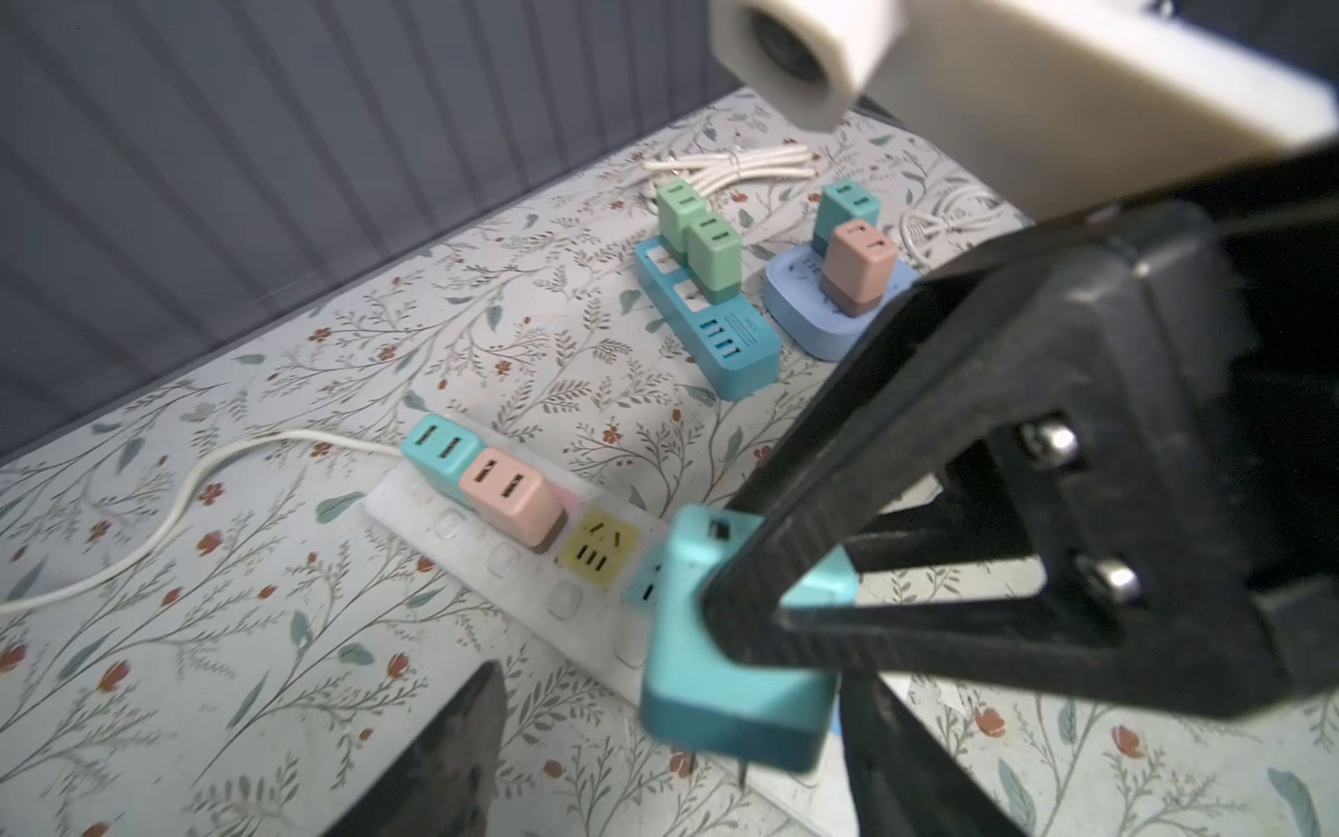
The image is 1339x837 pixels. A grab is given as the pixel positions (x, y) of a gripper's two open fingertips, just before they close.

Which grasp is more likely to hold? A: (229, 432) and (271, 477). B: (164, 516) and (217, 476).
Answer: A

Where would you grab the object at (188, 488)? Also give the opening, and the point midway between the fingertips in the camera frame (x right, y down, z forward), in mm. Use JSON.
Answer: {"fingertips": [[176, 471], [211, 516]], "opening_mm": 59, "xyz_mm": [-330, 48, 324]}

